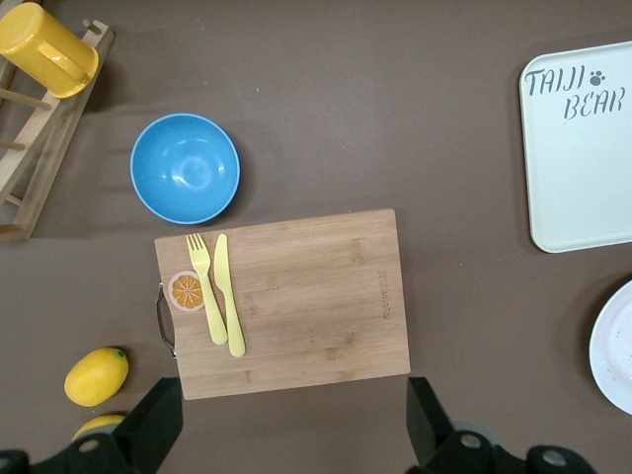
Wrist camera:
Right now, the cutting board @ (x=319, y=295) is 36.6 centimetres from the gripper tips.
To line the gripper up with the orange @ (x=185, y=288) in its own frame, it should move 17.4 centimetres left and 3.5 centimetres down.
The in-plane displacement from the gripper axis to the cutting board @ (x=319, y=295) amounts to 1.0 centimetres right and 4.5 centimetres down.
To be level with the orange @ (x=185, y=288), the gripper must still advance 35.9 centimetres.
